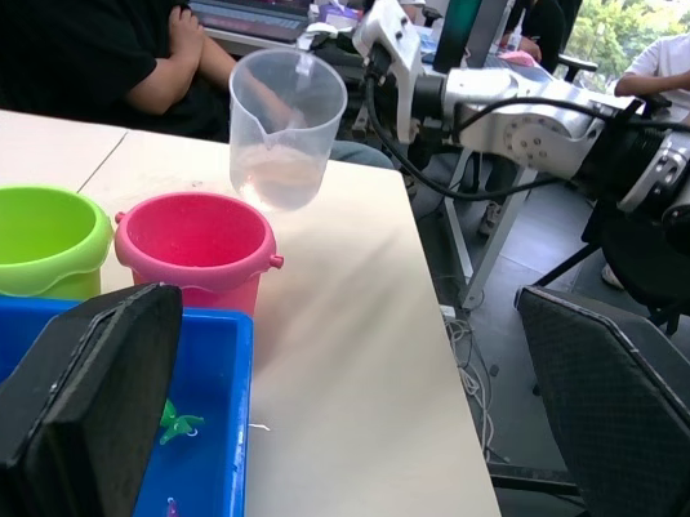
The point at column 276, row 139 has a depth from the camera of 39.1 cm.
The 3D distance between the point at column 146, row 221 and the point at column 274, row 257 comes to 9.6 cm.
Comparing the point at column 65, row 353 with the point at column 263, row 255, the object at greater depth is the point at column 263, row 255.
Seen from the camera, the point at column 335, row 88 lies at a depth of 37.6 cm.
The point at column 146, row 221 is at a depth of 35.7 cm.
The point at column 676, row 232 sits 33.8 cm from the camera.
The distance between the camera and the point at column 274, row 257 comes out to 34.9 cm.
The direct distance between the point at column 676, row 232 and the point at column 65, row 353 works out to 37.8 cm.
